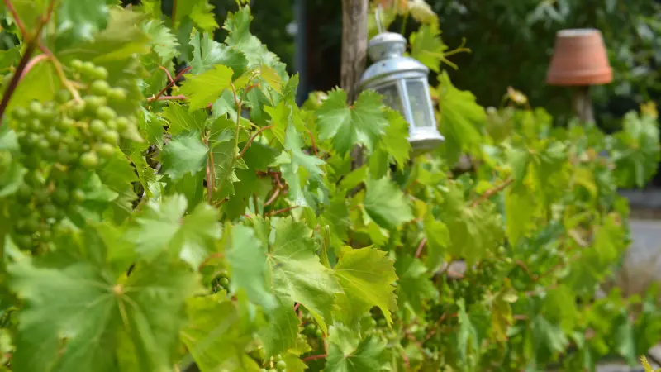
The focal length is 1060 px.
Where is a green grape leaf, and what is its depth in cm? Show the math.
Location: (300, 269)
Edges: (278, 221), (325, 318)
Apparent size = √((325 − 278)² + (318 − 221)²) = 108 px
Physical size ≈ 10.9 cm
Depth = focal length × physical size / apparent size = 1060 × 10.9 / 108 = 107.0 cm
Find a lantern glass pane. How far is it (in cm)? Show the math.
Location: (419, 103)
Edges: (414, 80), (424, 126)
Apparent size = √((424 − 414)² + (126 − 80)²) = 47 px
Physical size ≈ 7.0 cm
Depth = focal length × physical size / apparent size = 1060 × 7.0 / 47 = 157.9 cm
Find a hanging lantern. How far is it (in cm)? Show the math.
Location: (403, 88)
Edges: (377, 21), (433, 148)
Apparent size = √((433 − 377)² + (148 − 21)²) = 139 px
Physical size ≈ 20.2 cm
Depth = focal length × physical size / apparent size = 1060 × 20.2 / 139 = 154.0 cm
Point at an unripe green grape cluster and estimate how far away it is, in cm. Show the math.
Location: (64, 150)
Edges: (20, 246), (102, 68)
Apparent size = √((102 − 20)² + (246 − 68)²) = 196 px
Physical size ≈ 16.7 cm
Depth = focal length × physical size / apparent size = 1060 × 16.7 / 196 = 90.3 cm
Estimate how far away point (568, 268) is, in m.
2.024
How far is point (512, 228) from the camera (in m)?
1.663
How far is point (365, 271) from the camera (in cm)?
114.4
